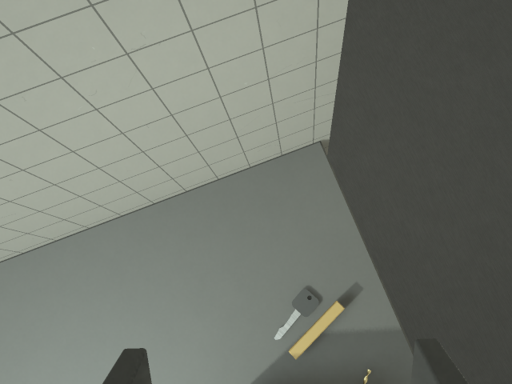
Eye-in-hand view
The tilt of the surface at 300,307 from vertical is 88°.
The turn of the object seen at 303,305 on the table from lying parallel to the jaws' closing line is 47°.
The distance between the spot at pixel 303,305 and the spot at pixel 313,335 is 2.9 cm.
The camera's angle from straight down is 17°.
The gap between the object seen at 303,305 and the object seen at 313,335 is 0.8 cm.
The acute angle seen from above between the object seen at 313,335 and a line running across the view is 43°.
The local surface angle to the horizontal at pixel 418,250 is 0°.
